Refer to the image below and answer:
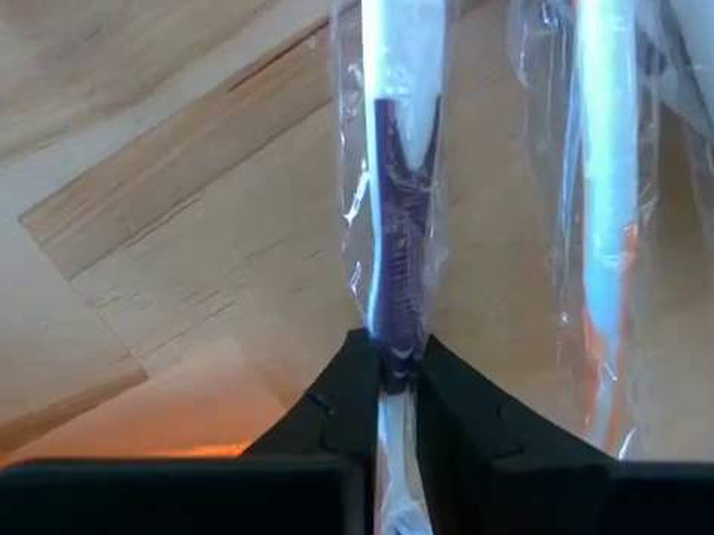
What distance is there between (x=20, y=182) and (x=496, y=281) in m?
0.097

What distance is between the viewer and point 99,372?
109 millimetres

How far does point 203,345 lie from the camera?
0.107 meters

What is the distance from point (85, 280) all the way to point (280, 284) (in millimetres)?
41

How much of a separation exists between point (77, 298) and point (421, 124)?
0.079m

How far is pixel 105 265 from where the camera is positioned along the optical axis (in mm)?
99

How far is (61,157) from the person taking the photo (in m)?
0.090

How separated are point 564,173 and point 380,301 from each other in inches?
1.66

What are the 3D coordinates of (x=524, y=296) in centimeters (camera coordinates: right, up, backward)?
(3.5, -0.6, -10.5)

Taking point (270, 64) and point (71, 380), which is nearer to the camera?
point (270, 64)

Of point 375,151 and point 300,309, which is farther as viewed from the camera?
point 300,309

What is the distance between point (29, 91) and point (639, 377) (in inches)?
5.38

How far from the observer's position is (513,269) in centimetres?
10.3

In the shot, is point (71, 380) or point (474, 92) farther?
point (71, 380)

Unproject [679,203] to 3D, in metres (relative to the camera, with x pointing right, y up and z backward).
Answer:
(0.061, 0.012, -0.094)

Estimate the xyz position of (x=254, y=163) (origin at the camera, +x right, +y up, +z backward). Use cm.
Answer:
(-1.9, 2.0, -9.2)

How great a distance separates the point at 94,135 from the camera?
0.291ft

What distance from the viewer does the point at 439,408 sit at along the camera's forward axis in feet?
0.234

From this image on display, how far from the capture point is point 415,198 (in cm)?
8.4

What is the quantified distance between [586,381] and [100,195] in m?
0.110

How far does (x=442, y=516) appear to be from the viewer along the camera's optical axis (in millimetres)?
72
